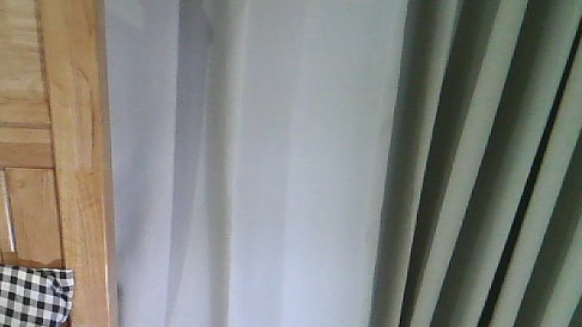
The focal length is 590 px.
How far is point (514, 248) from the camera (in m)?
1.007
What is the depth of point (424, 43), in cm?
86.3
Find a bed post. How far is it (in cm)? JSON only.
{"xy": [71, 17], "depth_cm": 67.9}
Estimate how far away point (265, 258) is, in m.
0.898
